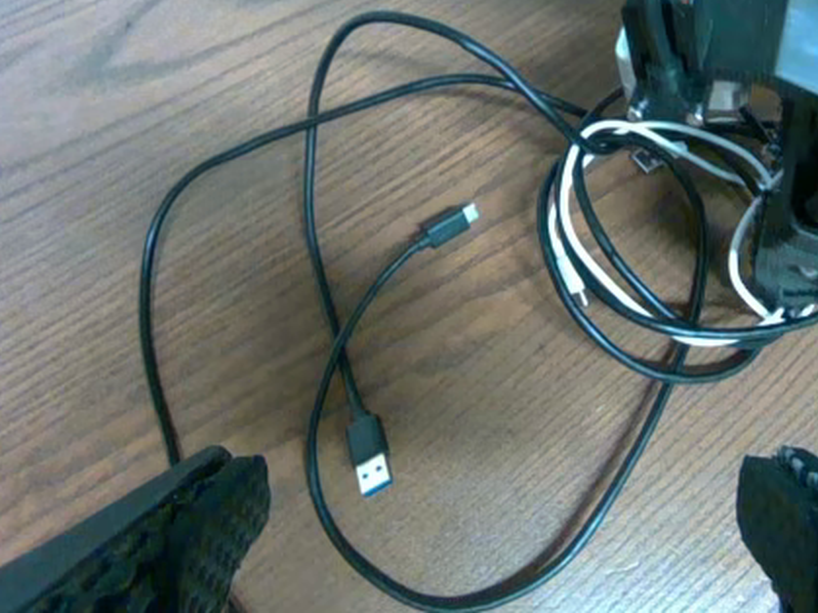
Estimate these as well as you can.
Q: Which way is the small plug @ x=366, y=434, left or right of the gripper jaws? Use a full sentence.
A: With respect to the fingers, the small plug @ x=366, y=434 is located on the left.
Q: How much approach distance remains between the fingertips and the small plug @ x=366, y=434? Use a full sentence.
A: Ignoring sideways offset, the small plug @ x=366, y=434 is ahead of the fingertips along the gripper's pointing direction by 12.6 centimeters.
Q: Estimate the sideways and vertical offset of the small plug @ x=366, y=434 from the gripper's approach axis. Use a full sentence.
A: To center the small plug @ x=366, y=434 on the tool axis, the gripper moves 5.6 centimeters left and 10.1 centimeters down.
